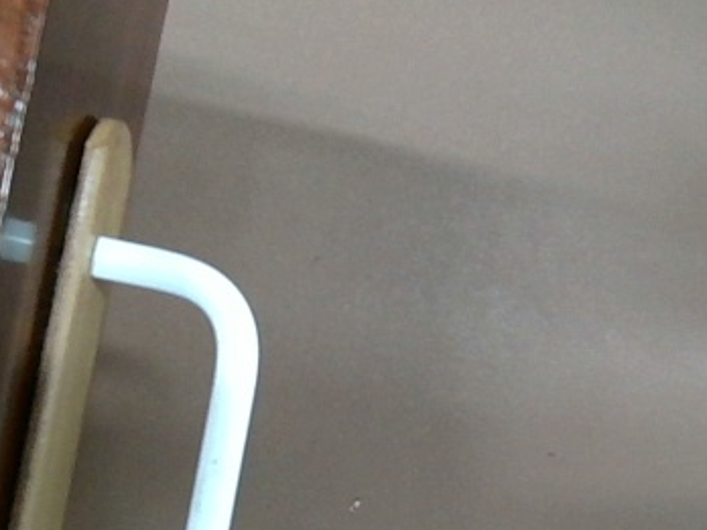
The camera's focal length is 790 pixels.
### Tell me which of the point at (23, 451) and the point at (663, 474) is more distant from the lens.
The point at (663, 474)

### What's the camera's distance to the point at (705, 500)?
29.0 centimeters

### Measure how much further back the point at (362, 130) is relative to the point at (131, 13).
14.2 centimeters

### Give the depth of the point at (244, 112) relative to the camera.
29.9 centimeters

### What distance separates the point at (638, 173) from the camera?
30.5 centimeters

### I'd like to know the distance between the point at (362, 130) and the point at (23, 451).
19.3 centimeters

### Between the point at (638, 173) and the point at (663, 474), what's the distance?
11.9 centimeters

